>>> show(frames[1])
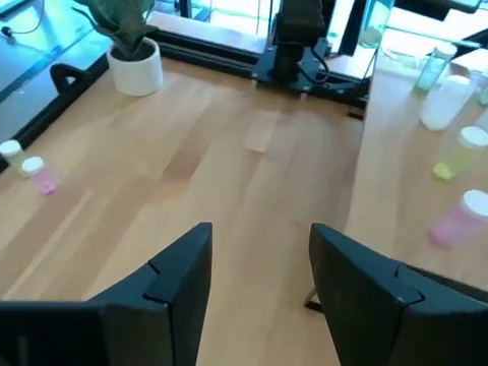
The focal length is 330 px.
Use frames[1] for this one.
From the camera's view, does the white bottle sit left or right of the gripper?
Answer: right
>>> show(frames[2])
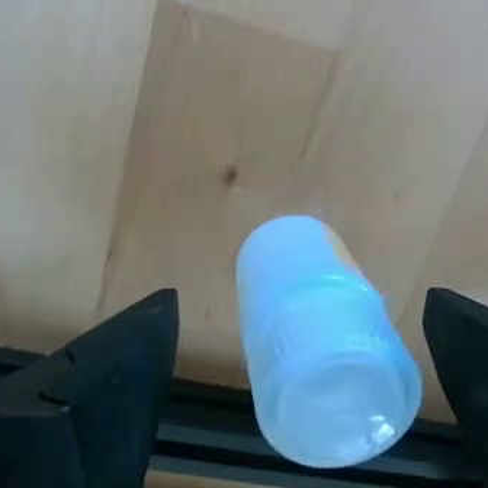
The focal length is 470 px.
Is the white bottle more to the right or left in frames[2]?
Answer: right
